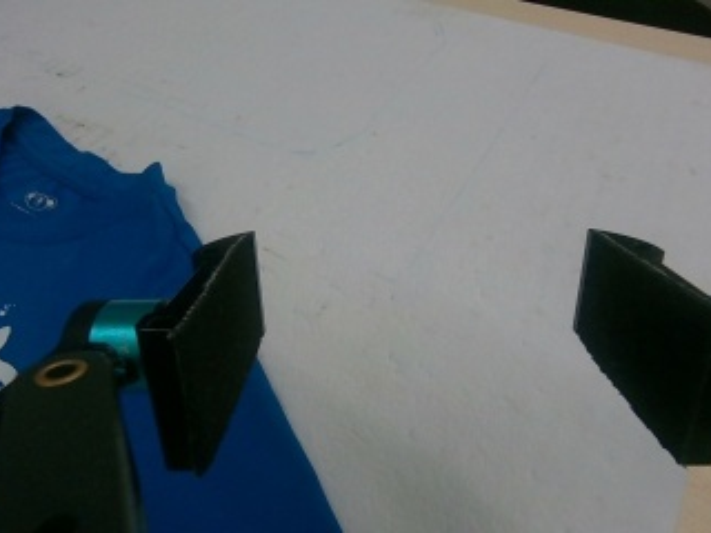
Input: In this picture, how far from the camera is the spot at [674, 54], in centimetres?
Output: Approximately 31.3 cm.
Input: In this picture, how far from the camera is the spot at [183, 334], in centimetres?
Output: Approximately 7.3 cm.
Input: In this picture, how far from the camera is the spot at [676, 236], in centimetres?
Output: Approximately 21.7 cm.
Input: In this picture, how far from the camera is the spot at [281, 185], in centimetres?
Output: Approximately 25.8 cm.
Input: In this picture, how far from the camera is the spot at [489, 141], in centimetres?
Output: Approximately 26.9 cm.
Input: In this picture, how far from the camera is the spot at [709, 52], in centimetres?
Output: Approximately 31.2 cm.
